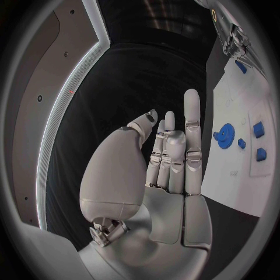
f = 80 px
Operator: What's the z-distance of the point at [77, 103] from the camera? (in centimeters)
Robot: Roughly 87.7 cm
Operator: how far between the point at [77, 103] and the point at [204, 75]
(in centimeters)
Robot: Roughly 165.6 cm
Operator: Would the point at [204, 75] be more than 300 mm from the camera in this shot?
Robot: Yes
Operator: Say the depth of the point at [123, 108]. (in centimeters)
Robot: Roughly 67.7 cm
